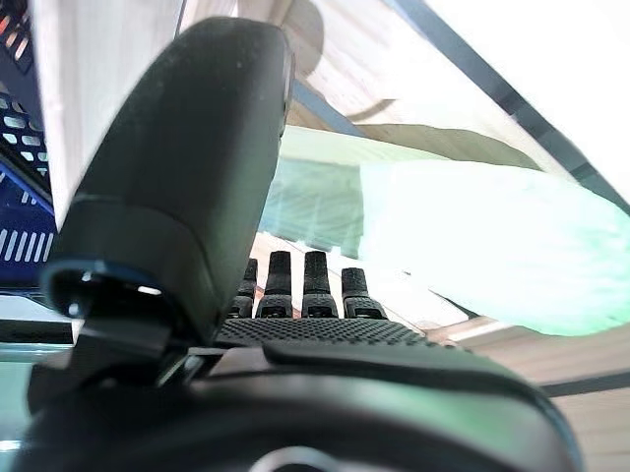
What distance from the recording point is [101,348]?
5.1 cm

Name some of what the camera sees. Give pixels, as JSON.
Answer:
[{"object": "cabbage", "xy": [472, 236]}]

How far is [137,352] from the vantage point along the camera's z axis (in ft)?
0.168
